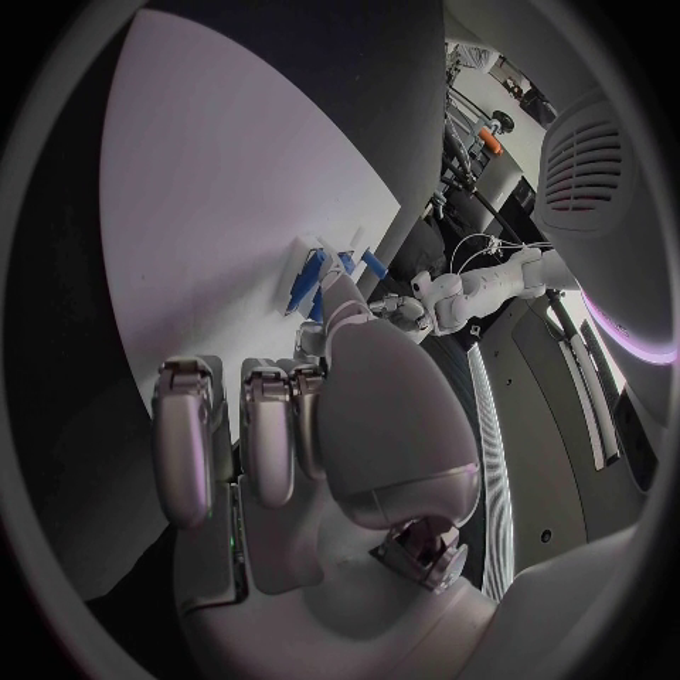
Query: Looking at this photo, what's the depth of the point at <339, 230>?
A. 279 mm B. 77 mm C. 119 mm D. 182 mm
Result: D. 182 mm
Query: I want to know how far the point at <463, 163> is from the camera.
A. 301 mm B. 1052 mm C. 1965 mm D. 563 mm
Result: D. 563 mm
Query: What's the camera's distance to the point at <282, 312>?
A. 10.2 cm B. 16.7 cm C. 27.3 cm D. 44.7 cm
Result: B. 16.7 cm
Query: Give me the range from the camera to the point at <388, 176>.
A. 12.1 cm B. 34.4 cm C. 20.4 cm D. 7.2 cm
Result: C. 20.4 cm
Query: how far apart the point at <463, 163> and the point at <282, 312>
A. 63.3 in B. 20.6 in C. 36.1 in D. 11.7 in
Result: C. 36.1 in
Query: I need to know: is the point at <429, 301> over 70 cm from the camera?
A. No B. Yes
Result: A. No
